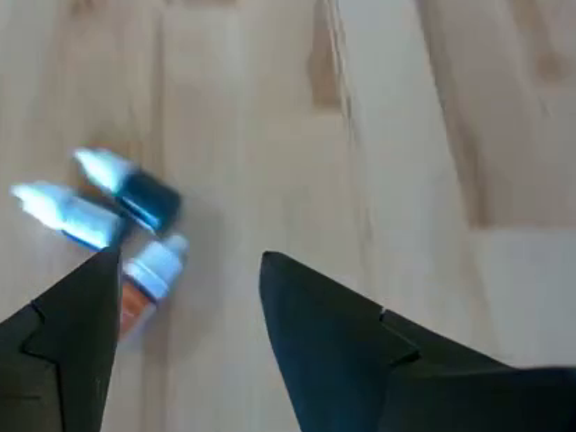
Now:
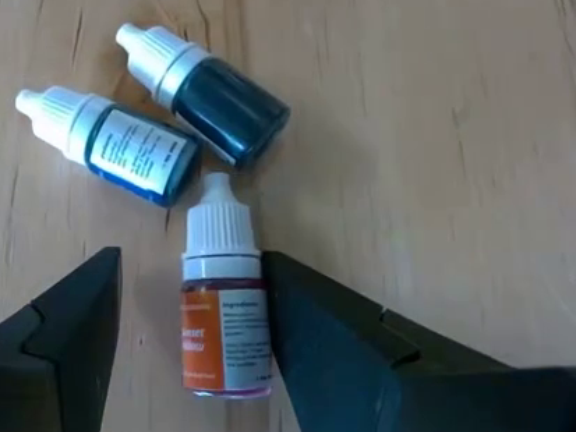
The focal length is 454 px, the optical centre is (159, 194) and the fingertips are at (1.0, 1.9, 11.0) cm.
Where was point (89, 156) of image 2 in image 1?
[59, 224]
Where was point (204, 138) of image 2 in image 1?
[132, 216]
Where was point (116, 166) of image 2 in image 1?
[76, 231]
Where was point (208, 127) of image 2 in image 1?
[136, 209]
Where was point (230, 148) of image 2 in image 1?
[149, 221]
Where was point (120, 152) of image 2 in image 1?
[79, 223]
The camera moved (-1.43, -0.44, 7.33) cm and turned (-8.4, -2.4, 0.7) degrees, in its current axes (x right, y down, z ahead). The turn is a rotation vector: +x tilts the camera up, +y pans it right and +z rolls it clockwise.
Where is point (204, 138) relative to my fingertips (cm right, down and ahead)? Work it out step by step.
Same point in image 1: (132, 216)
Lens distortion: small
Corrected for the turn = (132, 216) rotated by (8.4, 2.4, -0.7) degrees = (151, 150)
Shift in x = 151 - 204 = -53 px
Pixels from centre = 151 - 159 = -8 px
Depth = (focal length * move right - pixels from centre * move ahead) / shift = (454 * (-1.43) - (-8) * 7.33) / (-53) = (-649.22 - (-58.64)) / (-53) = -590.58 / (-53) = 11.1 cm
Right of the camera = (x - centre x) * depth / focal length = (204 - 159) * 11.1 / 454 = 1.1 cm
Down from the camera = (y - centre y) * depth / focal length = (138 - 194) * 11.1 / 454 = -1.4 cm
From the fingertips = (right, down, depth) - fingertips = (1.1, -1.4, 11.1) - (1.0, 1.9, 11.0) = (0.1, -3.3, 0.1) cm
Between the fingers? no
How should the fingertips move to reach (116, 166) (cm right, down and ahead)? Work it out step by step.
Same point in image 1: (76, 231)
Lens distortion: small
Corrected for the turn = (76, 231) rotated by (8.4, 2.4, -0.7) degrees = (96, 165)
Shift in x = 96 - 116 = -20 px
Pixels from centre = 96 - 159 = -63 px
Depth = (focal length * move right - pixels from centre * move ahead) / shift = (454 * (-1.43) - (-63) * 7.33) / (-20) = (-649.22 - (-461.79)) / (-20) = -187.43 / (-20) = 9.4 cm
Right of the camera = (x - centre x) * depth / focal length = (116 - 159) * 9.4 / 454 = -0.9 cm
Down from the camera = (y - centre y) * depth / focal length = (166 - 194) * 9.4 / 454 = -0.6 cm
From the fingertips = (right, down, depth) - fingertips = (-0.9, -0.6, 9.4) - (1.0, 1.9, 11.0) = (-1.9, -2.5, -1.6) cm
Between the fingers? no
